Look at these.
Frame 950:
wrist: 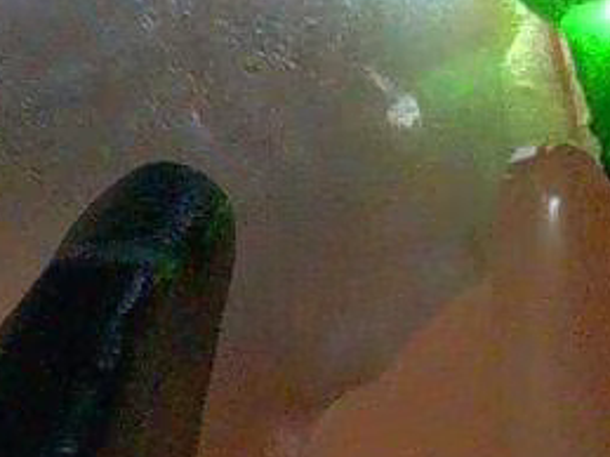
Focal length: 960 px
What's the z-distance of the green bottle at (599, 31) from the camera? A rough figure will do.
354 millimetres
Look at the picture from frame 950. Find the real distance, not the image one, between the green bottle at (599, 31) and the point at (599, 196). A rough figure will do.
273 millimetres
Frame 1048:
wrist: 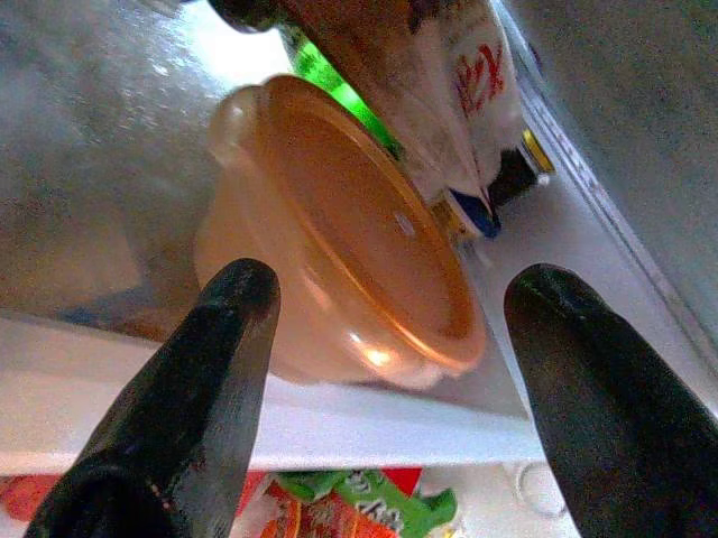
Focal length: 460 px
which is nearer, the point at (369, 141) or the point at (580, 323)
The point at (580, 323)
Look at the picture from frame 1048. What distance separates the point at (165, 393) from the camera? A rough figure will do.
62 millimetres
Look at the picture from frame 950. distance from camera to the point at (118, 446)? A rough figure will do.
69 millimetres
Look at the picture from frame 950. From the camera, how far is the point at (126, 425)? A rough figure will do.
69 millimetres
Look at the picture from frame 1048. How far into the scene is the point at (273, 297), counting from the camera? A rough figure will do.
95 millimetres
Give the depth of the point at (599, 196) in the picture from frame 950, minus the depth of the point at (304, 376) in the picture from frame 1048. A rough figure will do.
-68 millimetres
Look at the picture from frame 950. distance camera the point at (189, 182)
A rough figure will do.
95 millimetres
